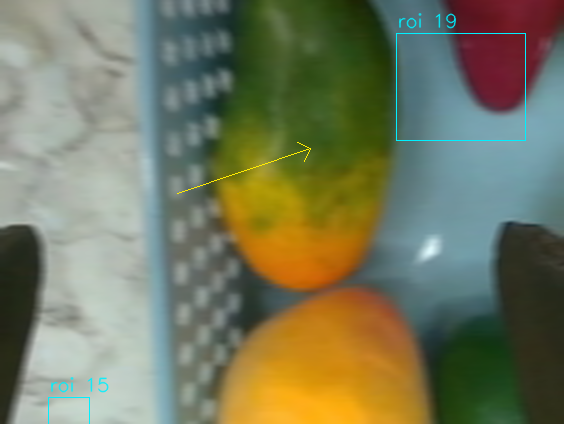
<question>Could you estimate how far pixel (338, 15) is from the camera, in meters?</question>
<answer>0.259 metres</answer>
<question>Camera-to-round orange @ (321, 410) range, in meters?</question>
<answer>0.275 metres</answer>
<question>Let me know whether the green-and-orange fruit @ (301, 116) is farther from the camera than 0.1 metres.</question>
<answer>Yes</answer>
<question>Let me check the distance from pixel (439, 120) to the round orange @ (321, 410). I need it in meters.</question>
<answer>0.116 metres</answer>
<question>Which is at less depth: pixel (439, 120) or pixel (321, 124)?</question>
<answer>Pixel (321, 124)</answer>
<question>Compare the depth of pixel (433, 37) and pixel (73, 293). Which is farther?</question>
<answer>Pixel (73, 293)</answer>
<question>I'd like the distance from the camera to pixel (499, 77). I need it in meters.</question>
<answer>0.270 metres</answer>
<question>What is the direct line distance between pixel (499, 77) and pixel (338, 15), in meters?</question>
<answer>0.059 metres</answer>
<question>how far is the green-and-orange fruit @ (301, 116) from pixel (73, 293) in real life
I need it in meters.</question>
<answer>0.166 metres</answer>
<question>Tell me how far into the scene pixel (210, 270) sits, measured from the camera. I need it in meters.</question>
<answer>0.302 metres</answer>
